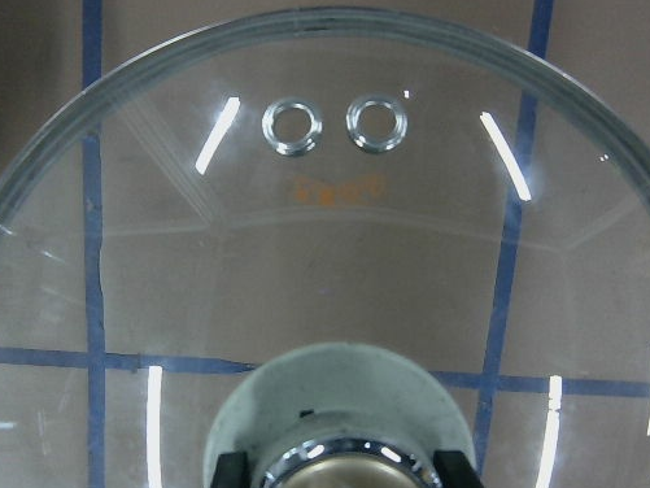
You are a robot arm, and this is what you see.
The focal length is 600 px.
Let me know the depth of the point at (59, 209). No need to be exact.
319 millimetres

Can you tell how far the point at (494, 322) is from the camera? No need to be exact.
362 millimetres

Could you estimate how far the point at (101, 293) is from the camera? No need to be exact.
334 millimetres

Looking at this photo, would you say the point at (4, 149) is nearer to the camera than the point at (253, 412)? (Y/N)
N

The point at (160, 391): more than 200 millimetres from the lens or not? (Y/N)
Y

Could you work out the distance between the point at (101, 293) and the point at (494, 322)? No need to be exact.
229 millimetres

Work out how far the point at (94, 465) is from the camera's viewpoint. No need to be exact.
345 millimetres

